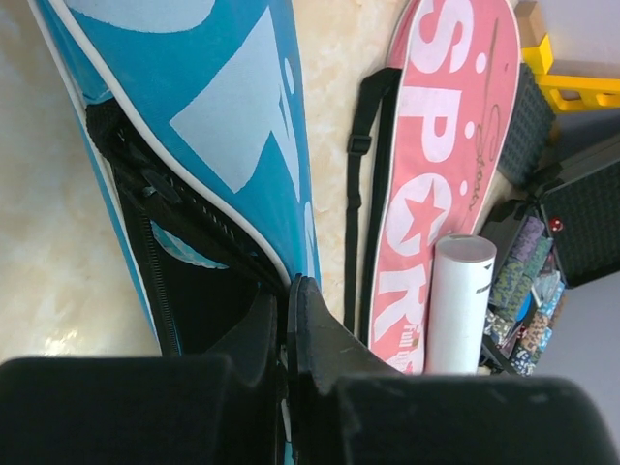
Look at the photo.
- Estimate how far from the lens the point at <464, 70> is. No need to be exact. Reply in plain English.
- I'd say 45 centimeters.
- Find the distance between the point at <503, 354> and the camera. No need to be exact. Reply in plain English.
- Its depth is about 69 centimeters.
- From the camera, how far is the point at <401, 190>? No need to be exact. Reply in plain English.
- About 43 centimeters.
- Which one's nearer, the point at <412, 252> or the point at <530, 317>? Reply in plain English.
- It looks like the point at <412, 252> is nearer.
